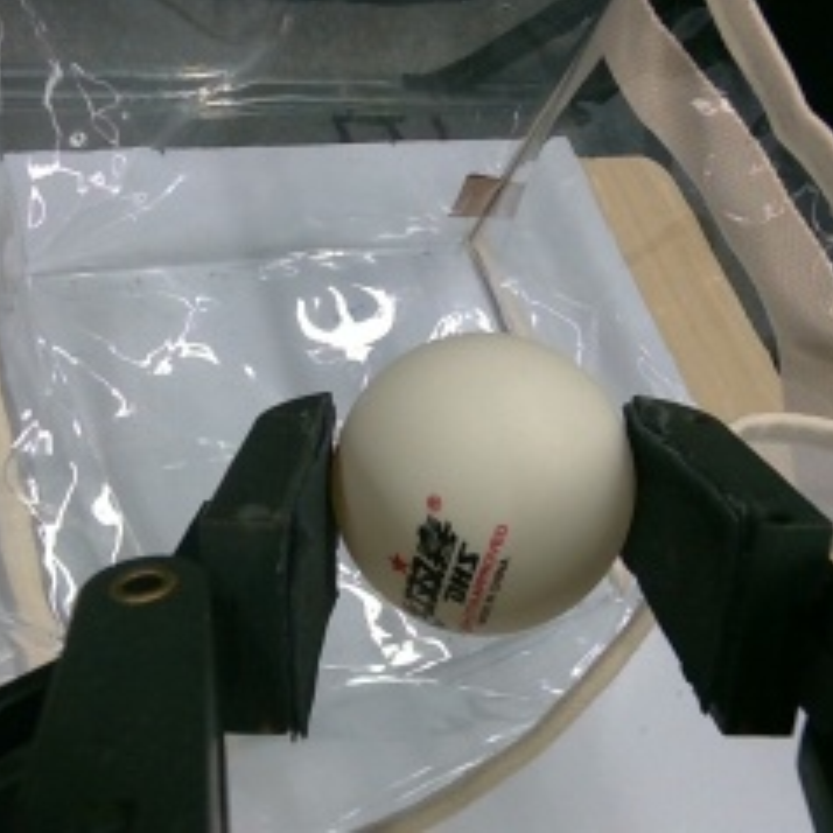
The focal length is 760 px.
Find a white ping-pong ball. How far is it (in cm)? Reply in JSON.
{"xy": [484, 474], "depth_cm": 7.2}
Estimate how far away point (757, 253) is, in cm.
23.7
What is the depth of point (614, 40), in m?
0.26
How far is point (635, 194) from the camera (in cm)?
48.8
